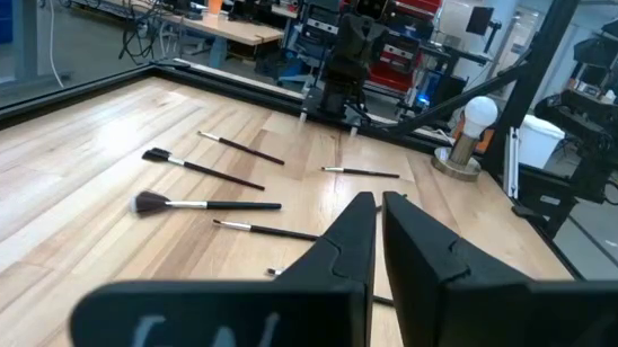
Which of the gripper's sides, right or left, faces away from the brush @ (159,156) from the wrist camera's view? -> Right
Tapping the brush @ (159,156) on its right edge sends it which way, toward the centre or away from the centre of the image? -> Away from the centre
